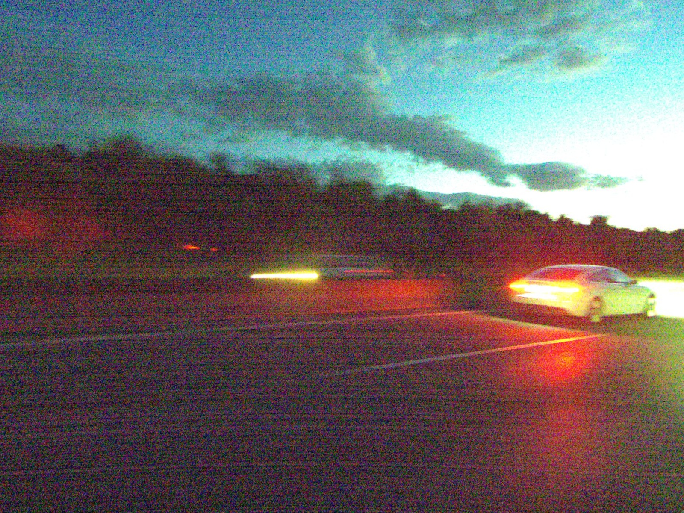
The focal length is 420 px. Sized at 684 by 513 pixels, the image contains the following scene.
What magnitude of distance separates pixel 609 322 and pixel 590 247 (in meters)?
63.7

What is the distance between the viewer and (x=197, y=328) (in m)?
8.16

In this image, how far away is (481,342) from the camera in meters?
7.68

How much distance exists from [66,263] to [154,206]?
8.54 meters

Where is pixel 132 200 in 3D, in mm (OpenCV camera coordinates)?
(-16452, -4259, 32312)

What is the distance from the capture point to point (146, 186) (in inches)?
1359

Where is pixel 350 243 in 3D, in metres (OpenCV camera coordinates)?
(0.83, -1.25, 43.63)

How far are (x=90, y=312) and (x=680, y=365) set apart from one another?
1004cm

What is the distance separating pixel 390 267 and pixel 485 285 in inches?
555

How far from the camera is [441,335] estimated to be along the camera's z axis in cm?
830

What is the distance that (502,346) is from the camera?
7.39 m

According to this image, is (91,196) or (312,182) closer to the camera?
(91,196)

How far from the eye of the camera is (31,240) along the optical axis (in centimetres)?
2787

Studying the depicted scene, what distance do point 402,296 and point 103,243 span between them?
86.9 feet

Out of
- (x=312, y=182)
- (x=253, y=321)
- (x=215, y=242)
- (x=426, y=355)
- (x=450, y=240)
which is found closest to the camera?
(x=426, y=355)

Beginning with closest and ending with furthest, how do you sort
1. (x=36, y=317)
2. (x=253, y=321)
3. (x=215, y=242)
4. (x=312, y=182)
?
(x=36, y=317)
(x=253, y=321)
(x=215, y=242)
(x=312, y=182)

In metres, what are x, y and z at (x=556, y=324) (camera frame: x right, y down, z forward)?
(5.03, 1.53, 10.16)

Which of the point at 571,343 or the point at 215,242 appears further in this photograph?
the point at 215,242

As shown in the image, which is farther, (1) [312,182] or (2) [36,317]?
(1) [312,182]

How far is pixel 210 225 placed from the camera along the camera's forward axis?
35.3 meters

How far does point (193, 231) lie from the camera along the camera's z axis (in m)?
34.6

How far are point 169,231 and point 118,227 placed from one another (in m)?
3.72

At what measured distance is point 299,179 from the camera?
53.1 metres
